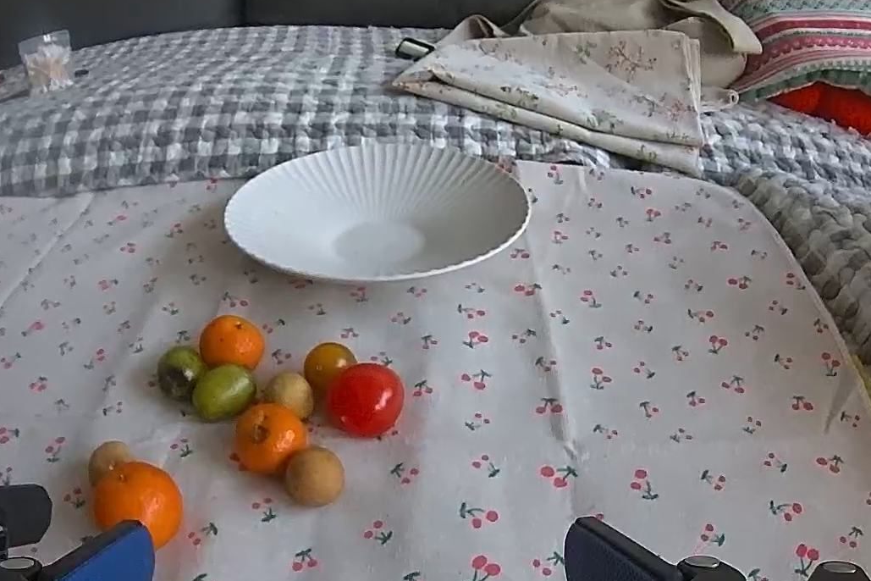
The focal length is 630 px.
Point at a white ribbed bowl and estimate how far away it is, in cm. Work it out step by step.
Position in the image: (371, 213)
Opposite edges: (226, 212), (529, 212)
Size in the image = 529 - 226 = 303 px
Physical size ≈ 21.3 cm
Distance from the camera = focal length * physical size / size in the image = 630 * 21.3 / 303 = 44.3 cm
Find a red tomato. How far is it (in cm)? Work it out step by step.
Position in the image: (366, 392)
Opposite edges: (332, 382), (398, 415)
Size in the image = sqrt((398 - 332)^2 + (415 - 382)^2) = 74 px
Physical size ≈ 3.7 cm
Distance from the camera = focal length * physical size / size in the image = 630 * 3.7 / 74 = 31.5 cm
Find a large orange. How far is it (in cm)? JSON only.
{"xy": [131, 491], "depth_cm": 25.6}
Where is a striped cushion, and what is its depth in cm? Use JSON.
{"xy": [827, 18], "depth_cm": 48.9}
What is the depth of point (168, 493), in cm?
26.5
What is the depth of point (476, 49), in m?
0.682
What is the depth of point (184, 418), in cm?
33.5
